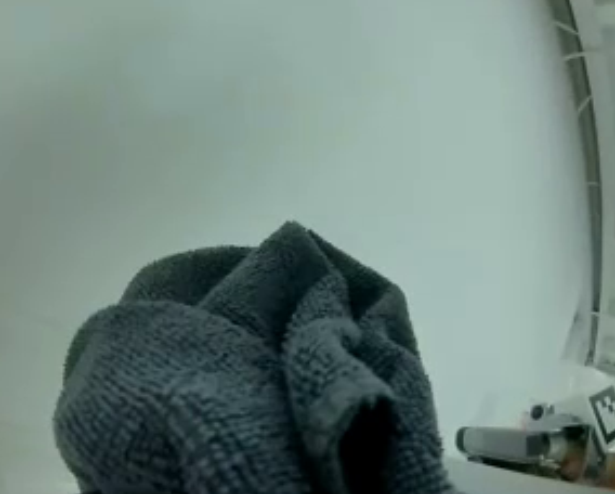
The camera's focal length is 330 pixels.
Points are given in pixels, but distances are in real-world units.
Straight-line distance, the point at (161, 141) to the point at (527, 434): 470 mm.
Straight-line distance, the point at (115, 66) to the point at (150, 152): 100 mm.
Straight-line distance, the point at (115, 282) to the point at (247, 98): 267 mm.
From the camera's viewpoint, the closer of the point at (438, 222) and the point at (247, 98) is the point at (247, 98).
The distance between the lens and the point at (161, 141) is 343 mm.
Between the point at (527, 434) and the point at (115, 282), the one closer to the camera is the point at (527, 434).
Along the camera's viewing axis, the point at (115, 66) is 302 mm out.
